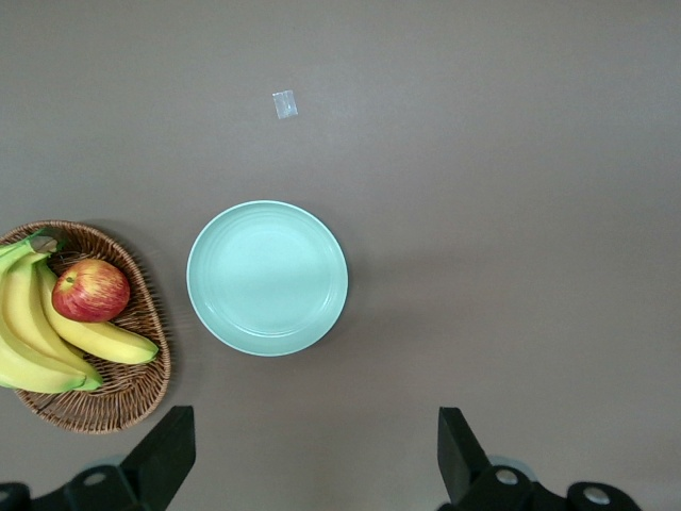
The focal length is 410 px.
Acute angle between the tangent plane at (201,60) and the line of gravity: 90 degrees
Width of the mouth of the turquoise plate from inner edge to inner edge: 7 in
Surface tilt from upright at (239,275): 87 degrees
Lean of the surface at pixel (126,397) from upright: 69 degrees
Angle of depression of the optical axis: 80 degrees
